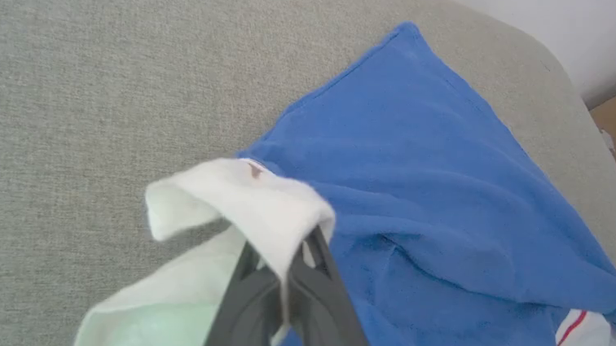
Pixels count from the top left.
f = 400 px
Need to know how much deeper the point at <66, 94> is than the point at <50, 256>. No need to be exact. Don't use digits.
twenty-seven millimetres
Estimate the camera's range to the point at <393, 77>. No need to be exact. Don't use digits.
three hundred twenty millimetres
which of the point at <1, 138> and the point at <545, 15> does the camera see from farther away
the point at <545, 15>
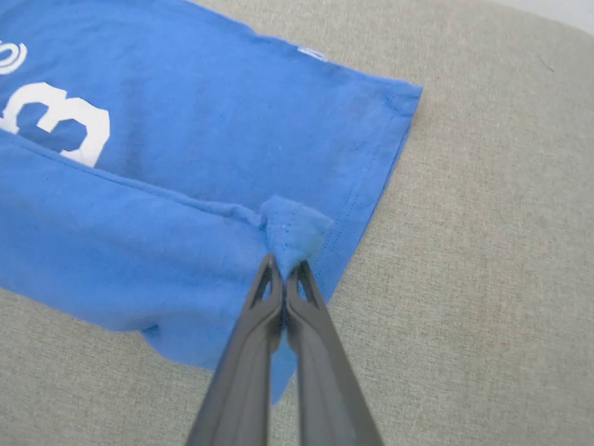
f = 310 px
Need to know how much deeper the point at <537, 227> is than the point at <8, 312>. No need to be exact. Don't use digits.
forty-one millimetres
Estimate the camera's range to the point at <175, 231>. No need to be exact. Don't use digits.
one hundred thirty-seven millimetres
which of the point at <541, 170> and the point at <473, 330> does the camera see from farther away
the point at <541, 170>
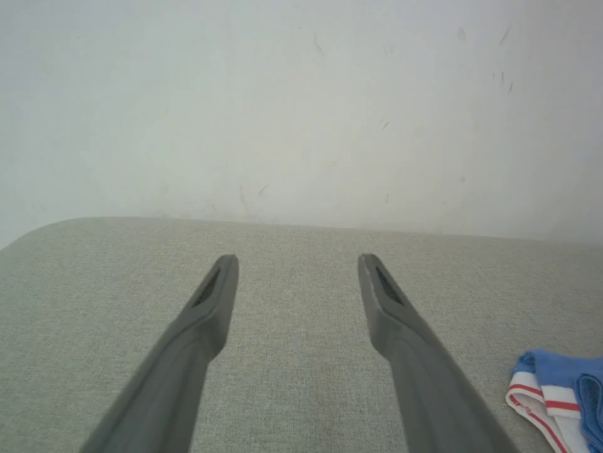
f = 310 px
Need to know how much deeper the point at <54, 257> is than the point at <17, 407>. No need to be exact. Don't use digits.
one hundred fifty-four millimetres
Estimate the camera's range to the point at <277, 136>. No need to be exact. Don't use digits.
five hundred thirteen millimetres
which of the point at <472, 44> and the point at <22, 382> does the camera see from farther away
the point at <472, 44>
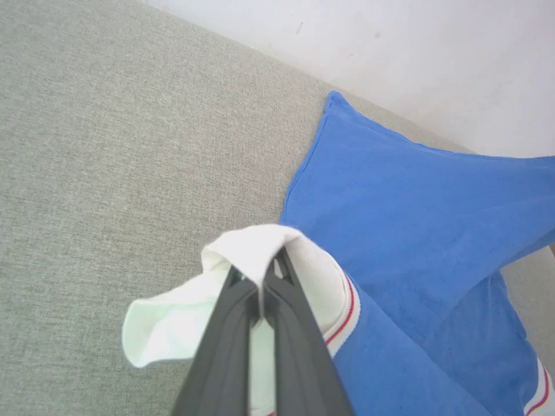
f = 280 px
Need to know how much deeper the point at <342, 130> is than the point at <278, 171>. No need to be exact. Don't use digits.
seventy-one millimetres
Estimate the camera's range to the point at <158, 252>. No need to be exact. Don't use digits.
one hundred eighty-five millimetres
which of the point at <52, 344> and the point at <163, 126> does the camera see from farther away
the point at <163, 126>
